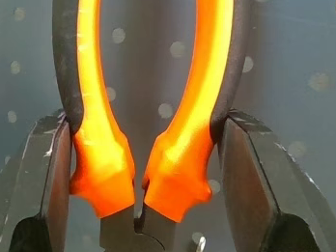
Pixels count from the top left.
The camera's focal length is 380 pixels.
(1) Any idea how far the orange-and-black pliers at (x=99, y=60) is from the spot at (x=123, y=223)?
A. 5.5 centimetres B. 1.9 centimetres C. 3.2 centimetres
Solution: A.
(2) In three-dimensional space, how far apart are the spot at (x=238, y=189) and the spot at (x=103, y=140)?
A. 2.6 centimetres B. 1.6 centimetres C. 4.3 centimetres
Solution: C.
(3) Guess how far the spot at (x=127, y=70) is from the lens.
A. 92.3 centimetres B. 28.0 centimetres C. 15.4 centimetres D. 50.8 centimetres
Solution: C.
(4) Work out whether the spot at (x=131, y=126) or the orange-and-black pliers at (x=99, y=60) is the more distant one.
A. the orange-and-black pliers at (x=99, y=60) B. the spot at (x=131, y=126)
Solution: B.
